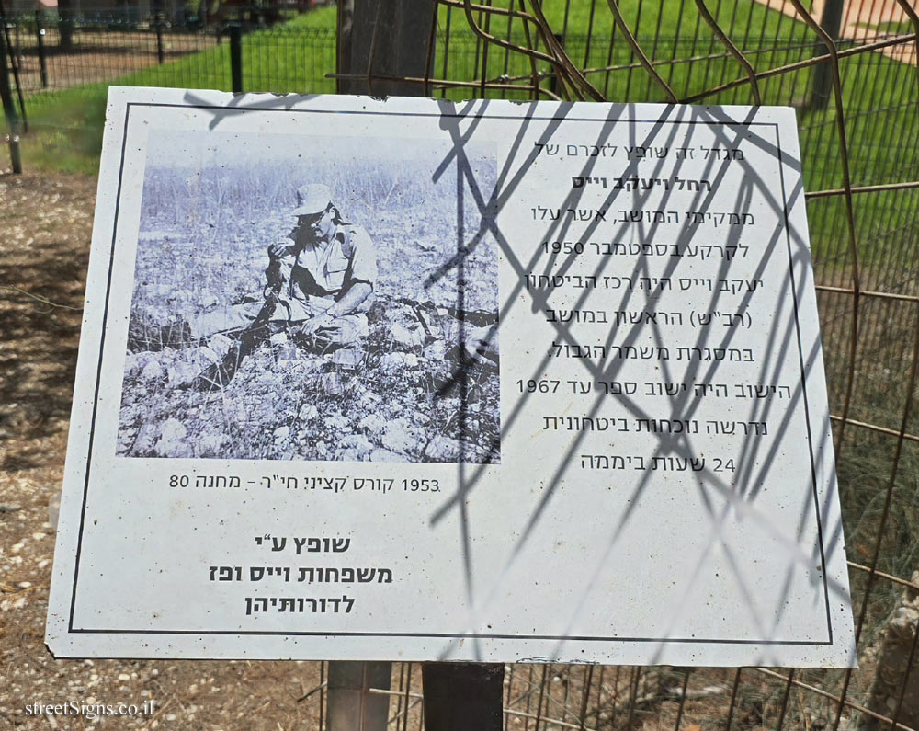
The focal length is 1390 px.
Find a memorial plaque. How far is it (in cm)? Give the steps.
Pixel: (449, 386)
Endpoints: (80, 370), (824, 403)
Span in the image = √((824 − 80)² + (403 − 370)²) = 745 px
True span ≈ 50.0 cm
Distance from the camera = focal length × true span ÷ span in the image = 1390 × 50.0 ÷ 745 = 93.3 cm
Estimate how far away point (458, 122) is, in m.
1.000
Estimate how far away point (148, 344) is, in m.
0.930
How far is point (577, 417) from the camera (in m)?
0.931
